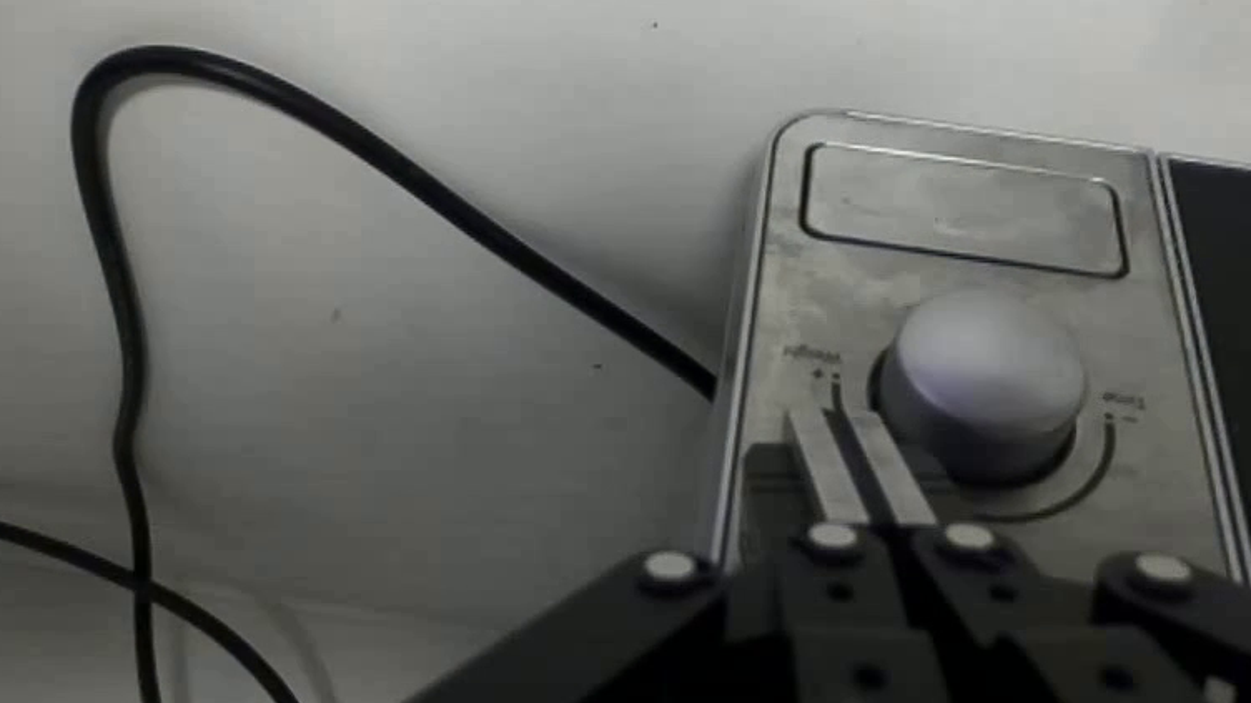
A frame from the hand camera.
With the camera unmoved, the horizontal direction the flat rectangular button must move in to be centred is left.
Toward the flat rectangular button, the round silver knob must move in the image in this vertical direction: up.
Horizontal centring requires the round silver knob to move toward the left.
